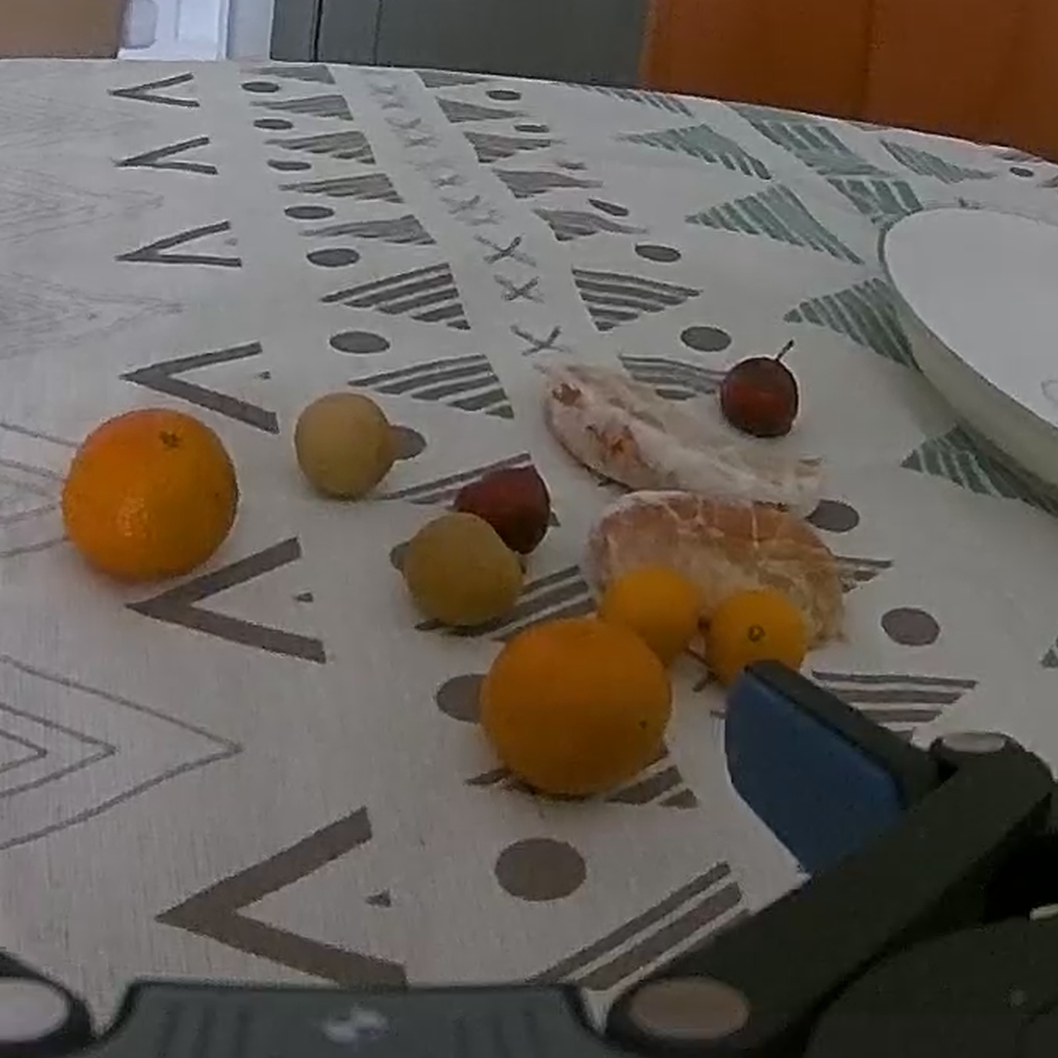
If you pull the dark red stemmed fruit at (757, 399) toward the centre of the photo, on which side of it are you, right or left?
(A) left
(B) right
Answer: (A)
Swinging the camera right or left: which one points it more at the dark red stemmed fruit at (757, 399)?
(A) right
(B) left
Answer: (A)
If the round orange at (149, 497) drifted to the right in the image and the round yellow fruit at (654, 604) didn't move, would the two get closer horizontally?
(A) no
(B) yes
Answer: (B)
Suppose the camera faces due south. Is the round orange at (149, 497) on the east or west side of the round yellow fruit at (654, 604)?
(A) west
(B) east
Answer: (B)
